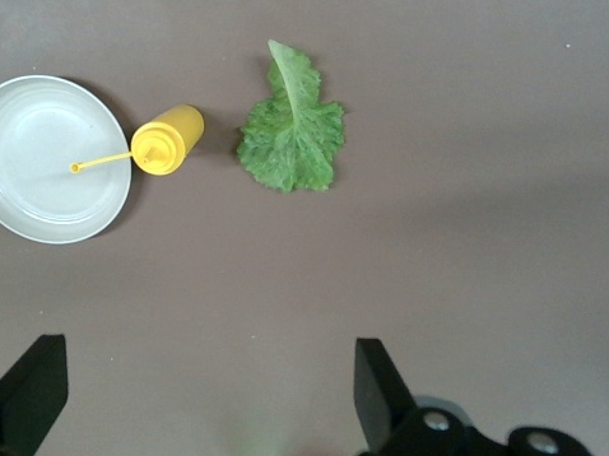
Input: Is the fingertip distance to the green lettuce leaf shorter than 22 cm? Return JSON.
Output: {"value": false}
